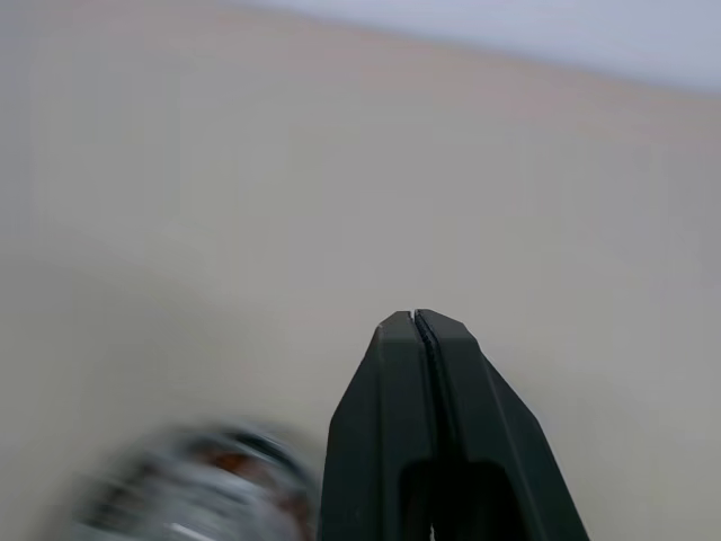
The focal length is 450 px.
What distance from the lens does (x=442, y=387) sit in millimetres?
69

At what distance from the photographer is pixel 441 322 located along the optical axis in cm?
8.5

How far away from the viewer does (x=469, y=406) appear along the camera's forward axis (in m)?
0.064

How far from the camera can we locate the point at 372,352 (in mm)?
76

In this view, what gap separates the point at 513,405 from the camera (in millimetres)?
66

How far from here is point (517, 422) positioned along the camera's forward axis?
6.4 cm
